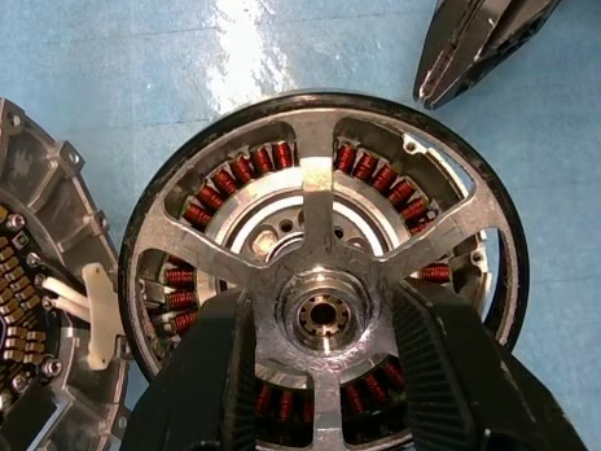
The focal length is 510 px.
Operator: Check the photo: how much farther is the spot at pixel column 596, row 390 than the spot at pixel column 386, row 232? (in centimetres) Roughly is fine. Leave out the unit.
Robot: 5
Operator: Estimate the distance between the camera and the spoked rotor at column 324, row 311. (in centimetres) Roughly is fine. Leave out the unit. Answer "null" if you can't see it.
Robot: 10
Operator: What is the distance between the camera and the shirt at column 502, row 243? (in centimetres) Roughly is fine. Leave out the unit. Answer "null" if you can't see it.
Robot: null
